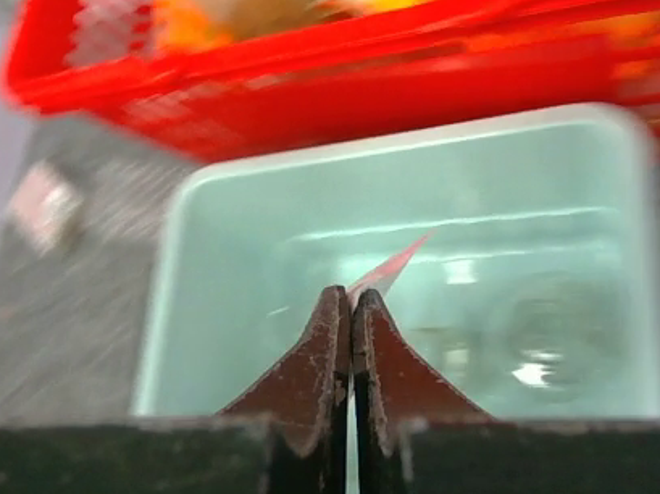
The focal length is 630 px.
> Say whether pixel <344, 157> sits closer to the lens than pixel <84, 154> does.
yes
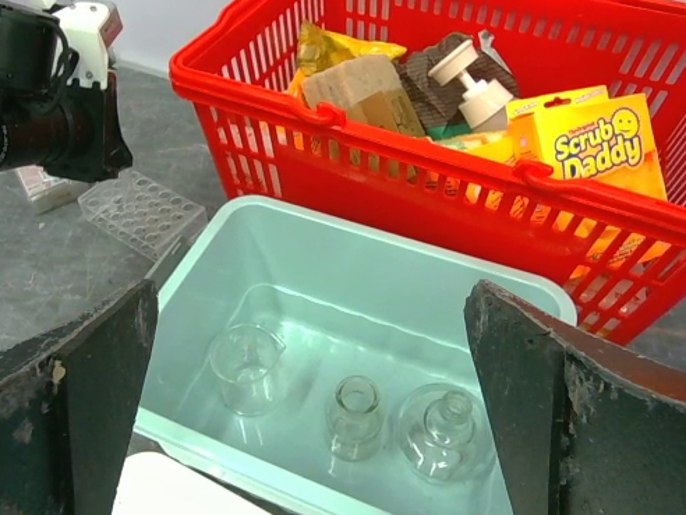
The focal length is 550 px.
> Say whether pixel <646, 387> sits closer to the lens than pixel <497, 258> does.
yes
